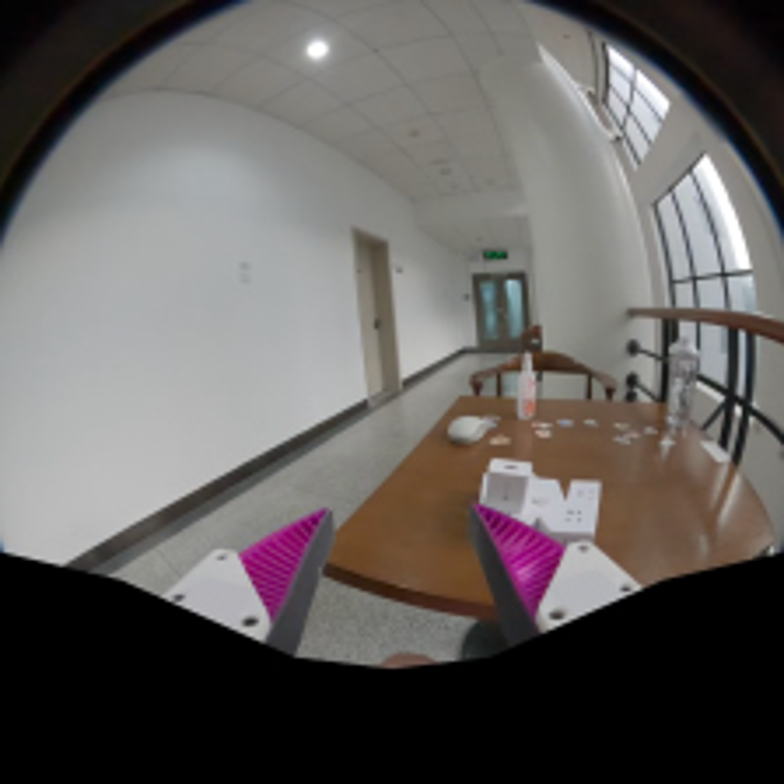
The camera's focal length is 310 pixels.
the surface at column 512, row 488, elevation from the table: 6.8 centimeters.
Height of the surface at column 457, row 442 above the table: 0.0 centimeters.
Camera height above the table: 24.6 centimeters.
